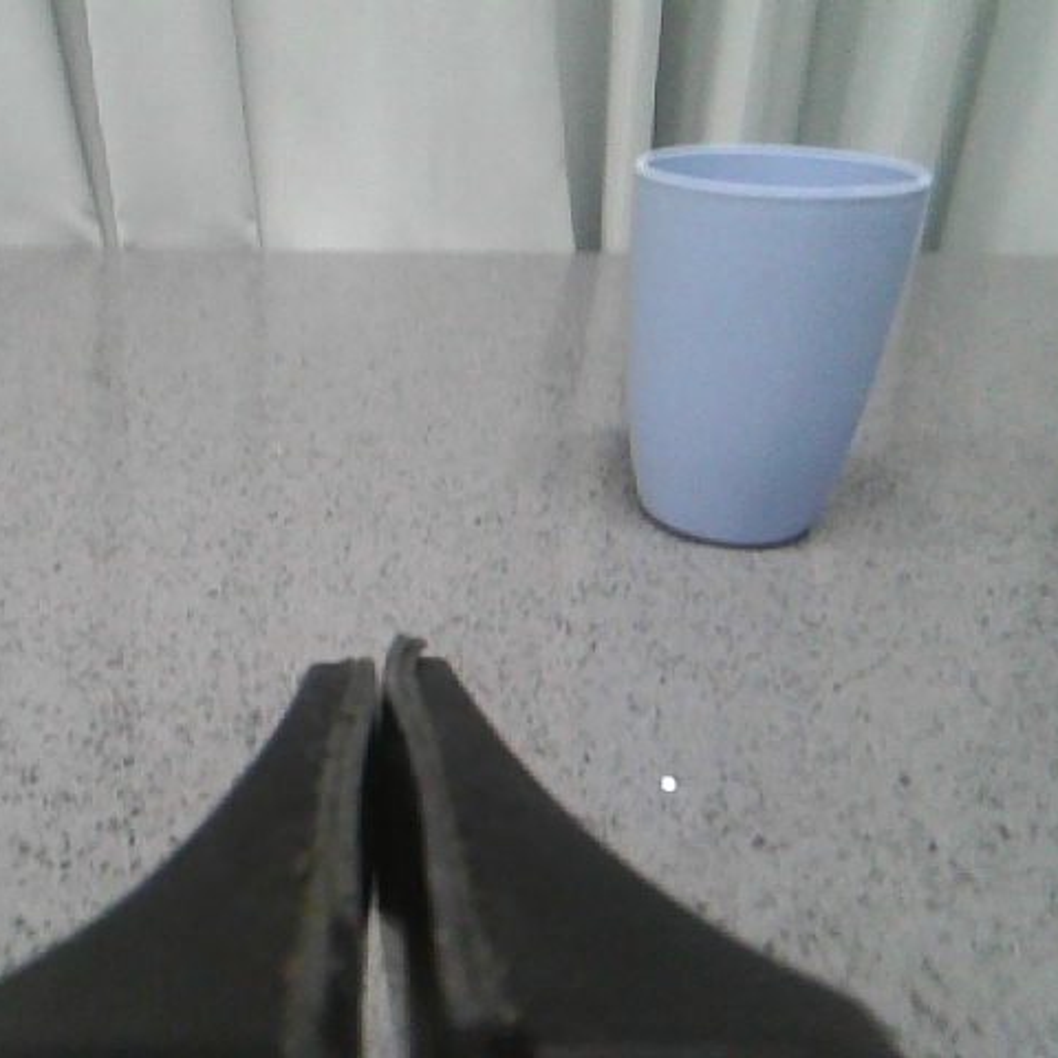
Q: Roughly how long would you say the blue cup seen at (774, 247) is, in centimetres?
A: 12.2 cm
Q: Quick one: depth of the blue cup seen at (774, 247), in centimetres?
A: 27.5 cm
